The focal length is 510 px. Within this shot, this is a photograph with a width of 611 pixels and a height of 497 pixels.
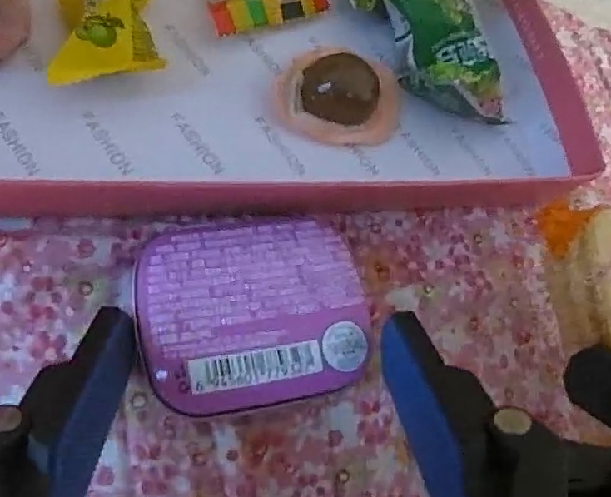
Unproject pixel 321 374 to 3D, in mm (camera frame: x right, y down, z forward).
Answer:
(4, 30, 121)

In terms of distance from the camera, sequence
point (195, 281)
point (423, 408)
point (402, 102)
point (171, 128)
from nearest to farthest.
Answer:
point (423, 408) < point (195, 281) < point (171, 128) < point (402, 102)

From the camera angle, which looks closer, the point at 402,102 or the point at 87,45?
the point at 87,45

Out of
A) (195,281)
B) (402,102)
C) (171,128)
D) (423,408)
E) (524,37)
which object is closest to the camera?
(423,408)

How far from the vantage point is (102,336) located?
0.333 ft

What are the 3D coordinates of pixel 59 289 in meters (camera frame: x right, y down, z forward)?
(-0.062, 0.012, 0.119)

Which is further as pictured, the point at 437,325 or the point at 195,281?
the point at 437,325

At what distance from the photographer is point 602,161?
171 mm

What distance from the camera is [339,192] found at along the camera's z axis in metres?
0.127

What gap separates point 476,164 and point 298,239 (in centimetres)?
9.2

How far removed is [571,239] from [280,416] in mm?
95

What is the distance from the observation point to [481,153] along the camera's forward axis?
0.618 feet

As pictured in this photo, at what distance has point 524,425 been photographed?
7.9 cm

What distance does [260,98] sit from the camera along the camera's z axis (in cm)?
15.7

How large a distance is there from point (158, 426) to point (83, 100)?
0.307 ft

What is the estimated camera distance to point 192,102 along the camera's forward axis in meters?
0.147

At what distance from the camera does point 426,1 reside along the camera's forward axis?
0.521 ft

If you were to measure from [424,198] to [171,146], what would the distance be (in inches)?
2.97

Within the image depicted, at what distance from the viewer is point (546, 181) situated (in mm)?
154

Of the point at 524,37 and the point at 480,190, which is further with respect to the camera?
the point at 524,37

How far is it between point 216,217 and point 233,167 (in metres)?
0.024

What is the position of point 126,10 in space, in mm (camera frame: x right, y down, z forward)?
(-50, -67, 127)

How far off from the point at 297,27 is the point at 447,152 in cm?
7.2
